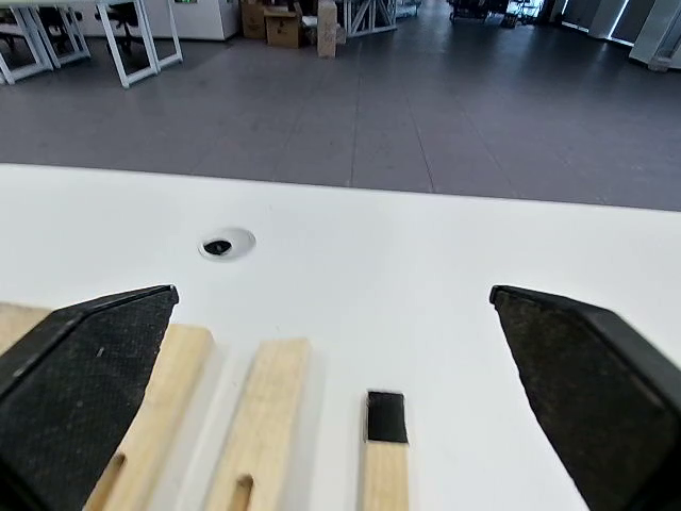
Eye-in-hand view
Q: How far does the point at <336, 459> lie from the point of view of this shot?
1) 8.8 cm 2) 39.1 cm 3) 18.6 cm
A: 3)
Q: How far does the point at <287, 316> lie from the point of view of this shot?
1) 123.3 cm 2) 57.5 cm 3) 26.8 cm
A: 3)
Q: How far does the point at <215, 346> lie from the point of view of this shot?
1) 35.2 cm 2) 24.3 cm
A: 2)
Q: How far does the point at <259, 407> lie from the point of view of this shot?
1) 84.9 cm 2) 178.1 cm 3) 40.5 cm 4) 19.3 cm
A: 4)
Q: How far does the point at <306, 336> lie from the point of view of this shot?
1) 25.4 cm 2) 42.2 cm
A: 1)
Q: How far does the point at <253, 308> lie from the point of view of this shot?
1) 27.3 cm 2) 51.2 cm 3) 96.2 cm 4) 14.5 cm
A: 1)
